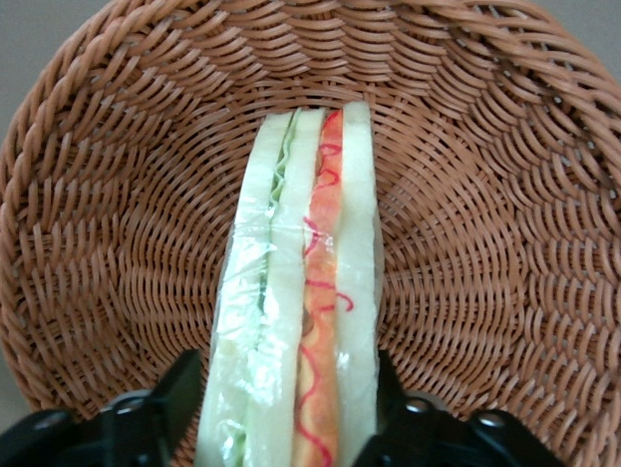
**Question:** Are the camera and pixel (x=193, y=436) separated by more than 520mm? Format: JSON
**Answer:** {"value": false}

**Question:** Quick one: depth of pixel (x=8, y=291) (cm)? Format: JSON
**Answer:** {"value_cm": 18}

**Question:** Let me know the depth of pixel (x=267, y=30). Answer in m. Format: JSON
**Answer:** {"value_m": 0.16}

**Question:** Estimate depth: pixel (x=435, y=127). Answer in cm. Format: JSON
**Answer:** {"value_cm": 18}

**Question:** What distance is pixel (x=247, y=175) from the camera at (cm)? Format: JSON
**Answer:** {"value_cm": 15}

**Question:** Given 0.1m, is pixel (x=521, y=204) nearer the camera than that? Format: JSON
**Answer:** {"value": false}

